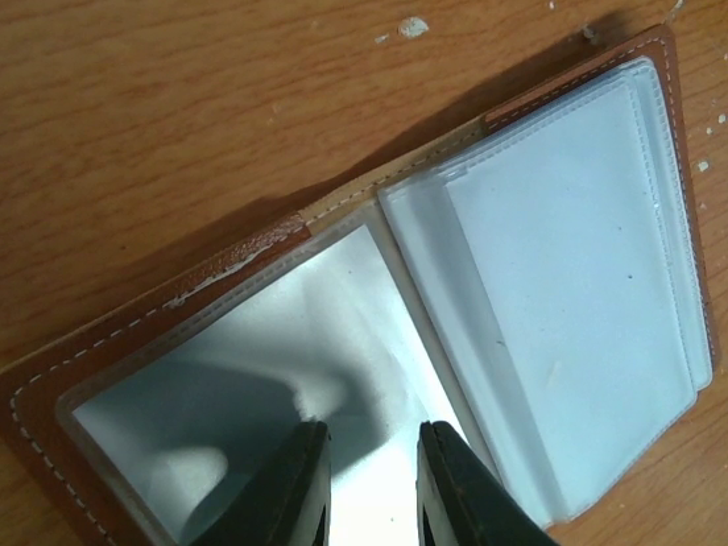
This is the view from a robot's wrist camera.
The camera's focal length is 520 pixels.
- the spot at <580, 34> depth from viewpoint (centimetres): 12
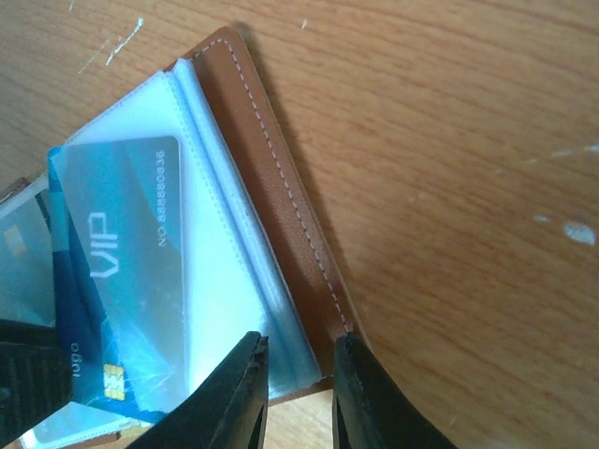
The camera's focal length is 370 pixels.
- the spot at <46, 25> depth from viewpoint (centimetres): 13
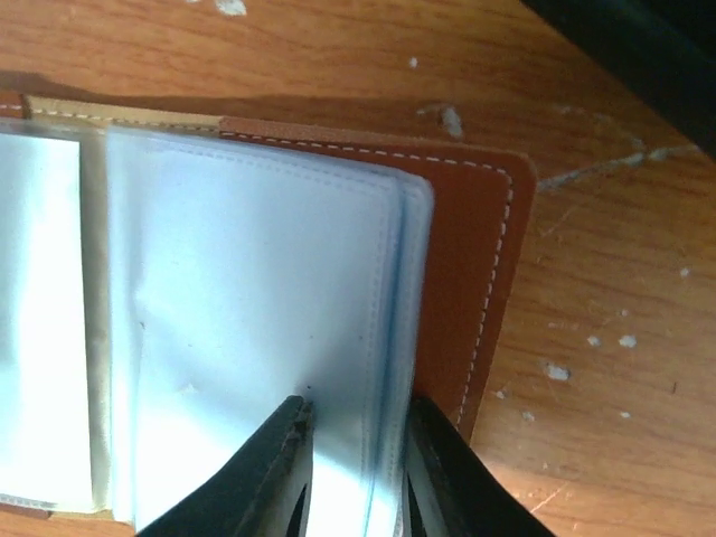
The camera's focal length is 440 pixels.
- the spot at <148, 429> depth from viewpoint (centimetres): 10
